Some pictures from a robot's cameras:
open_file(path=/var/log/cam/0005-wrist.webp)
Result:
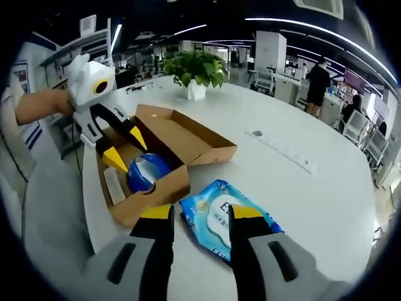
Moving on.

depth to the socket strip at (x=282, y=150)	38 cm.
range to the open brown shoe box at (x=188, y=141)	34 cm.
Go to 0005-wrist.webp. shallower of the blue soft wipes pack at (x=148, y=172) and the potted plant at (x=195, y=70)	The blue soft wipes pack.
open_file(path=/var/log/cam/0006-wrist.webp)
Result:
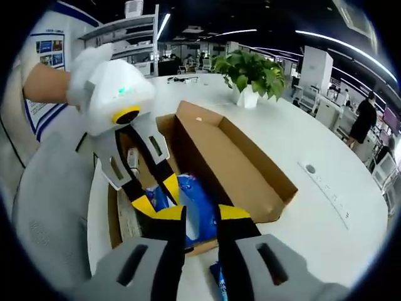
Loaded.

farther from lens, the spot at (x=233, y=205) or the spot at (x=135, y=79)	The spot at (x=233, y=205).
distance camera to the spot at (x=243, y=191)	18 cm.
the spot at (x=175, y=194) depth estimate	17 cm.
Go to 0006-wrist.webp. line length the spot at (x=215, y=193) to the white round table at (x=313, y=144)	51 cm.
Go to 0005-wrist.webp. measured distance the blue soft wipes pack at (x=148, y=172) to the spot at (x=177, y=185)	6 cm.
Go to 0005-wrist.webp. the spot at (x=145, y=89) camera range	105 cm.
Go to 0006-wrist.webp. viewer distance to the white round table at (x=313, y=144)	41 cm.
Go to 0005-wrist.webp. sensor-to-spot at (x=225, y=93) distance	85 cm.
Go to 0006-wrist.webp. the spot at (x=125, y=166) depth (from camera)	13 cm.
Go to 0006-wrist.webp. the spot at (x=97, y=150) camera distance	11 cm.
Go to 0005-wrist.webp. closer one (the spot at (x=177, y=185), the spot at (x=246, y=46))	The spot at (x=177, y=185).
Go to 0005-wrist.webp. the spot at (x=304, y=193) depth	25 cm.
